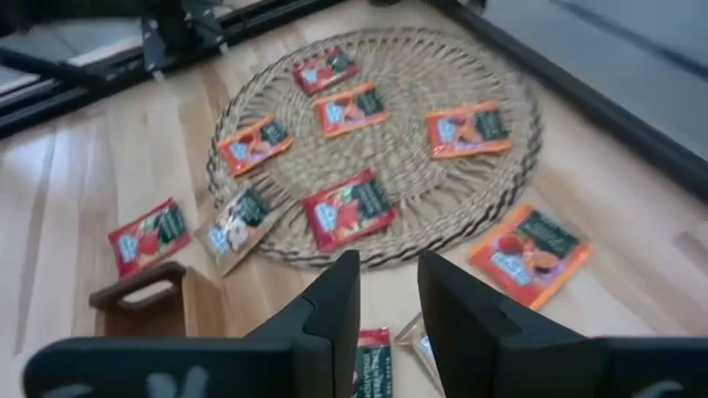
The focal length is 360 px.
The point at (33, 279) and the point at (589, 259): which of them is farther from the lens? That would be the point at (33, 279).
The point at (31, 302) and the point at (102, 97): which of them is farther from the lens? That would be the point at (102, 97).
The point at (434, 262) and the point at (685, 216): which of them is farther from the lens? That would be the point at (685, 216).
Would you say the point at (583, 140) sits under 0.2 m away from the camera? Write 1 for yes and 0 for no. 0
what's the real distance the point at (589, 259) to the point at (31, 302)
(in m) ~0.51 m
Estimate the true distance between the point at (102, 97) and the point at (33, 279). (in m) I'd say 0.30 m.
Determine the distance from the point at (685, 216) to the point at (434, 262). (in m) Close to 0.31 m.
